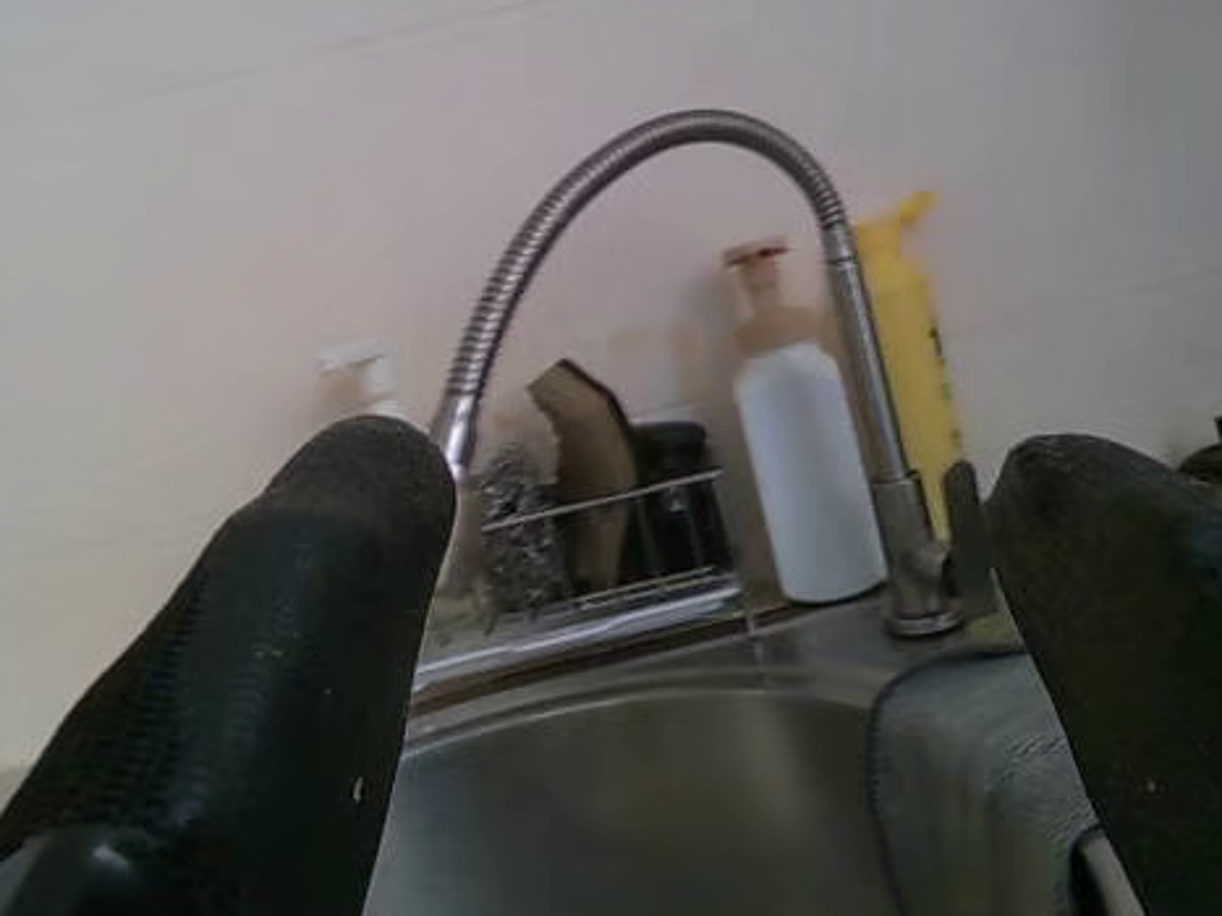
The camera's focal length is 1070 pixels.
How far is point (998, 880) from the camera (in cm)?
34.5
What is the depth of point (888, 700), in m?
0.434
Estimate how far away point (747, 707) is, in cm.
47.9
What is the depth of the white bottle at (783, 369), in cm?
54.8
